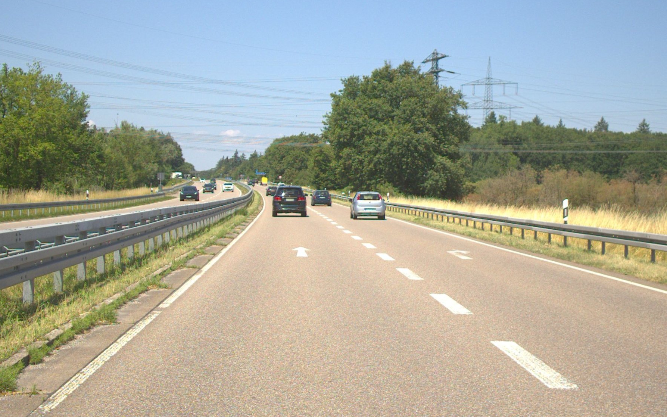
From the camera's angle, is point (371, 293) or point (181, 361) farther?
point (371, 293)

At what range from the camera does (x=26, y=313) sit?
1432 centimetres

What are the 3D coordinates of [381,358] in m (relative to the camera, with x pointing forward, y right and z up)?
(11.73, 0.44, -1.36)

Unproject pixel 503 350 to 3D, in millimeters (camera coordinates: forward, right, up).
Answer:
(12473, 1657, -1376)

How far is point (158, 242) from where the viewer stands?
2781 cm

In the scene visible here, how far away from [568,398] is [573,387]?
0.64 metres

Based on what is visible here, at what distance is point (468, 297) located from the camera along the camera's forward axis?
1853cm

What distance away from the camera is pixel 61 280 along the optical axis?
17360mm

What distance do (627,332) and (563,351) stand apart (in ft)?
6.51

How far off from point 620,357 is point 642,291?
8400 millimetres

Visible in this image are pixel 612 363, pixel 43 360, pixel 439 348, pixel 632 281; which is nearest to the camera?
pixel 43 360

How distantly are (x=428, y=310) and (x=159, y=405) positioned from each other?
7.98 meters

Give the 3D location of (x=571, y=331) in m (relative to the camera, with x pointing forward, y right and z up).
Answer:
(14.24, 2.64, -1.36)

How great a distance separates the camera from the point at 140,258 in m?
24.8

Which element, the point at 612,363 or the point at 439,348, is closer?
the point at 612,363

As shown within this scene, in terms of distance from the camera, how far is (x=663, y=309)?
17174 mm

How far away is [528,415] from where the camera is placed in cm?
879

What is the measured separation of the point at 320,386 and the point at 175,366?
1663 mm

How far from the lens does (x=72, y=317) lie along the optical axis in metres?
13.9

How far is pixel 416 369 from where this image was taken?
1098cm

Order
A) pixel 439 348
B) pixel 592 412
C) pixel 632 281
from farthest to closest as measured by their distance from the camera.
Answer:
pixel 632 281, pixel 439 348, pixel 592 412

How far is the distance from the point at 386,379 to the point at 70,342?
134 inches

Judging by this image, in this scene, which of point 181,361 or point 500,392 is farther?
point 181,361
